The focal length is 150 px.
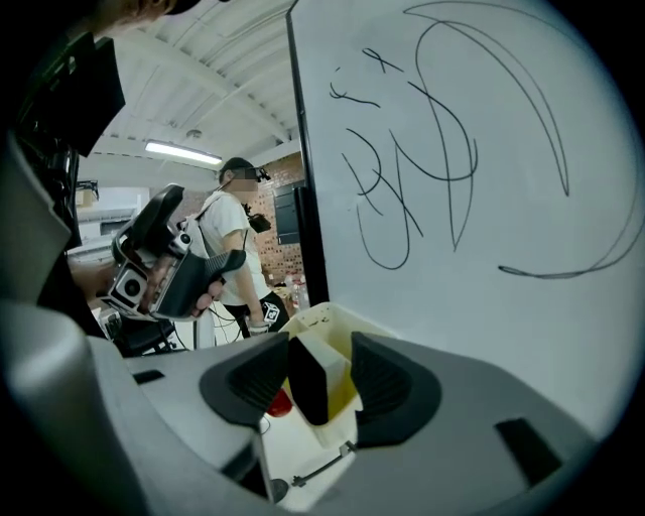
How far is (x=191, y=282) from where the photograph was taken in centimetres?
15.0

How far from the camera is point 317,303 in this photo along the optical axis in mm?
229

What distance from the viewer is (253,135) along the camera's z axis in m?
2.120

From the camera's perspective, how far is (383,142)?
0.100 meters

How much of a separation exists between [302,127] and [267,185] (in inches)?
109.36

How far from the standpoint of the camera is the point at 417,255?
0.332ft

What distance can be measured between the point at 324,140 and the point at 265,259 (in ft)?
9.477

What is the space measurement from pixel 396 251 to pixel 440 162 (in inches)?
2.82

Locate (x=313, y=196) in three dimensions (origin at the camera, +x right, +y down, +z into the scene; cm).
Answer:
(-0.9, -8.0, 19.3)

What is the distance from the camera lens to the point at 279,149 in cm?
237.5

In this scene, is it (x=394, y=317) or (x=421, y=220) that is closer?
(x=421, y=220)

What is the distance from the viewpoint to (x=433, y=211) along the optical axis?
85mm

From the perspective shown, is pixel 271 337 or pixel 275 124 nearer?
pixel 271 337

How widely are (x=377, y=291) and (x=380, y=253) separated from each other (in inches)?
1.51

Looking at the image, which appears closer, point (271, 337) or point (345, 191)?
point (271, 337)

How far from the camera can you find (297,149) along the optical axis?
7.459 feet

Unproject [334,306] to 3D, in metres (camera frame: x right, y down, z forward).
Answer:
(0.019, 0.068, 0.200)
